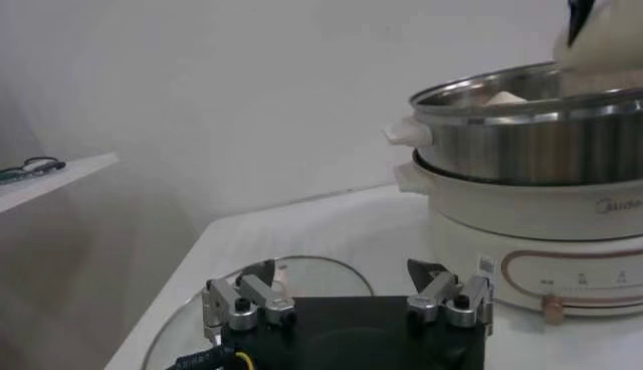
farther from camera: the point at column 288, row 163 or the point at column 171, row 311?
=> The point at column 288, row 163
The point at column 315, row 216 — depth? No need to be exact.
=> 68 cm
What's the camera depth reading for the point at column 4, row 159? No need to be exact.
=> 73 cm
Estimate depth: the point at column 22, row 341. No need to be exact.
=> 90 cm
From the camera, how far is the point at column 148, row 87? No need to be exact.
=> 68 cm
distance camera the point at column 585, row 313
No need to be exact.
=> 31 cm
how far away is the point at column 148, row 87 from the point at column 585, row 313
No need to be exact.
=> 79 cm
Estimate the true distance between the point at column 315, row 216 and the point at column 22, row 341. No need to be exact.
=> 92 cm
